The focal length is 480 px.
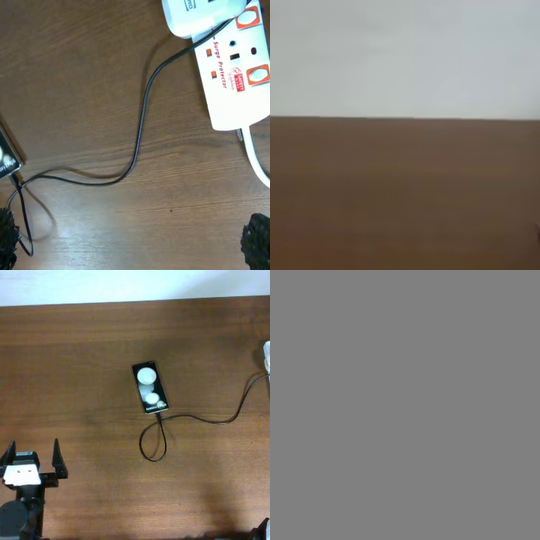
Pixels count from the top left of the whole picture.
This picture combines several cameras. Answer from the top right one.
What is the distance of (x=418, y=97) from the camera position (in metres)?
0.639

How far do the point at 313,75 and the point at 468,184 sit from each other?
0.230 metres

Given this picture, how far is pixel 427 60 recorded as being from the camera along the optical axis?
0.620 m

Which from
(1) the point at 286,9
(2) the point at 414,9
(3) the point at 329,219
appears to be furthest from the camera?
(2) the point at 414,9

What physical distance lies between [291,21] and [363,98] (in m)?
0.134

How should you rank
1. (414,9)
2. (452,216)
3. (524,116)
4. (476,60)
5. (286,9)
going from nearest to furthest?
(452,216)
(286,9)
(414,9)
(476,60)
(524,116)

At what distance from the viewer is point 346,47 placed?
0.590 meters

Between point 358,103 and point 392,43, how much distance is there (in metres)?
0.084

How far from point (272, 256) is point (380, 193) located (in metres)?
0.141

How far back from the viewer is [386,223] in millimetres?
425

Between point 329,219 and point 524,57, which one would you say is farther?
point 524,57

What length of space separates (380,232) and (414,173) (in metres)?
0.114

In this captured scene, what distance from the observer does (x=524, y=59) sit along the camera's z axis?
2.126 feet

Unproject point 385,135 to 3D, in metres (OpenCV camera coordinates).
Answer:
(-0.026, 0.001, 0.593)

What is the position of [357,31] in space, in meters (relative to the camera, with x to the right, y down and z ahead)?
(-0.058, -0.123, 0.584)

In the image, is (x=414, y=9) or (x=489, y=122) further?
(x=489, y=122)

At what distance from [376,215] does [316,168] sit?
10.0 cm

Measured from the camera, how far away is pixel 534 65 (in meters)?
0.654

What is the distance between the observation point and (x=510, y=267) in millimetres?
398

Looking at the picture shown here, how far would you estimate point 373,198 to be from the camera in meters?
0.460

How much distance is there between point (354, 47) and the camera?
0.592 metres

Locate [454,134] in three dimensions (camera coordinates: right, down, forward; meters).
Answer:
(0.056, 0.000, 0.621)

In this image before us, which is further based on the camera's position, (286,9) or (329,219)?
(286,9)
